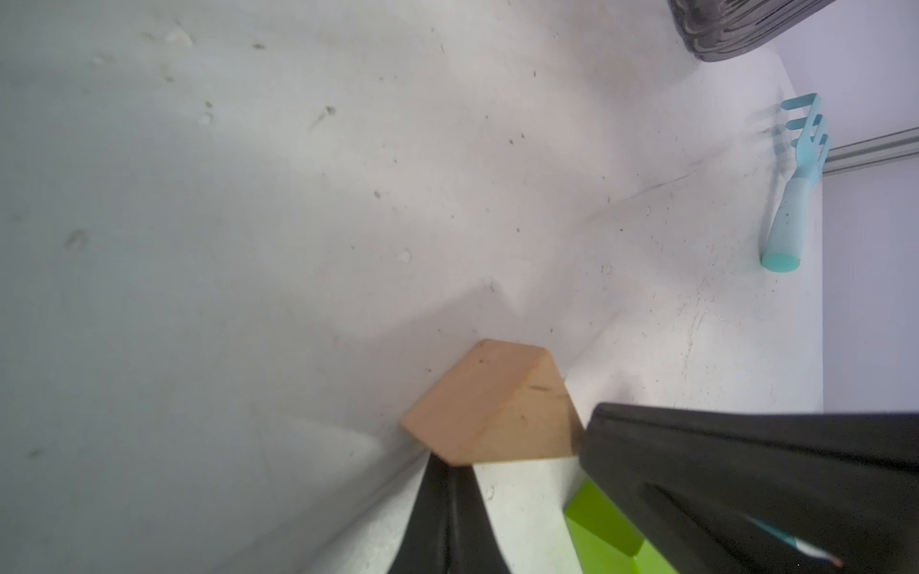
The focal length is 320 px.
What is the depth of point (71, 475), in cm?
5.9
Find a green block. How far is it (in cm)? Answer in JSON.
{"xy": [614, 548], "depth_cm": 11.7}
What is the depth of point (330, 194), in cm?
8.6
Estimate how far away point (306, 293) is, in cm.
8.2
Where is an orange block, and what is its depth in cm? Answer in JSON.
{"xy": [496, 413], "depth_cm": 8.1}
